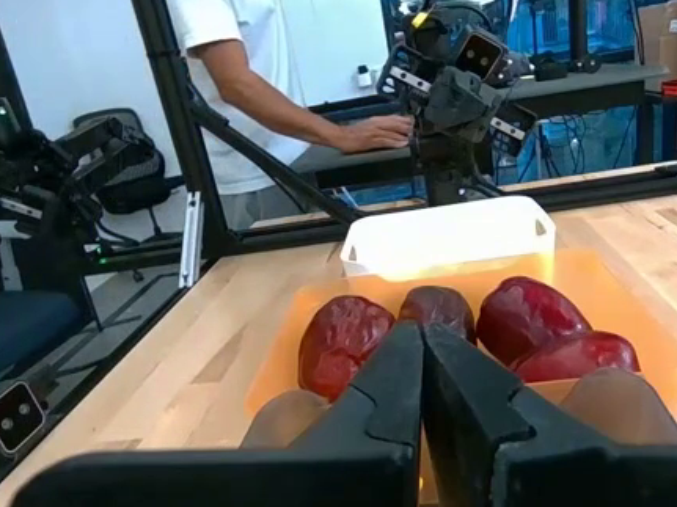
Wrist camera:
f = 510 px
Quick one: depth of the spot at pixel (371, 187)? Measure in centimetres. Tell me briefly.
Estimated at 113.7cm.

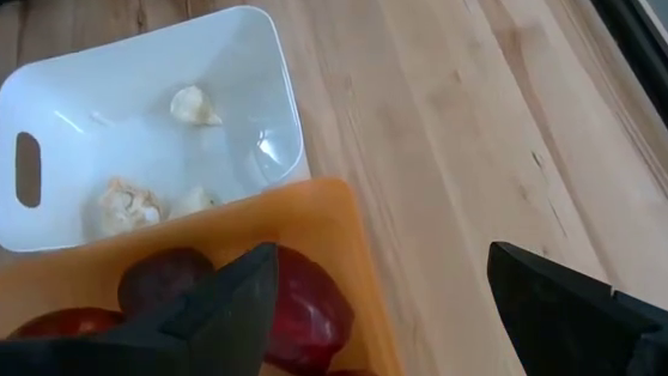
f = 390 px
Quick one: depth of the spot at pixel (633, 37)? Measure in centimetres. Tell me briefly.
Estimated at 31.2cm.

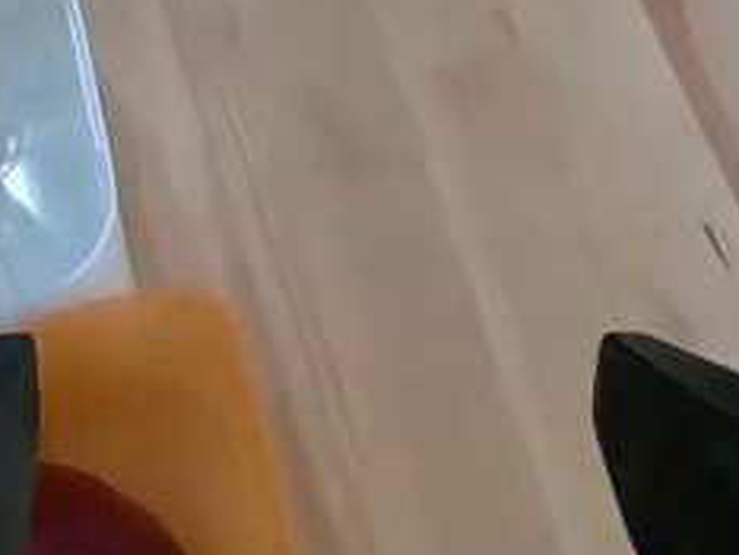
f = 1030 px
Quick one: depth of the spot at pixel (137, 210)? Measure in centimetres. Tell me briefly.
Estimated at 32.6cm.

